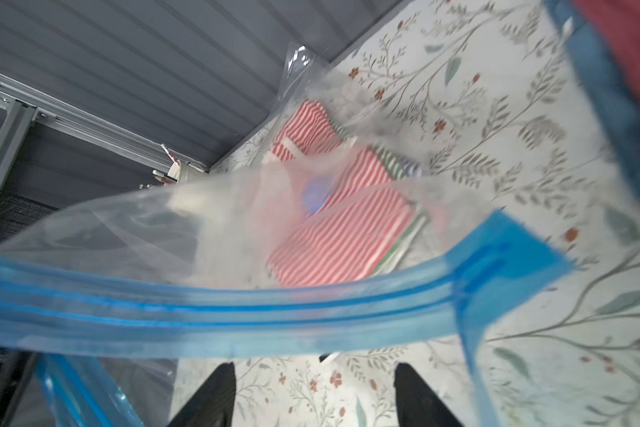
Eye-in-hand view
Input: How big is the gap between the gripper tips and the blue garment at <625, 120>?
[A] 13.4 centimetres [B] 24.7 centimetres
Output: [B] 24.7 centimetres
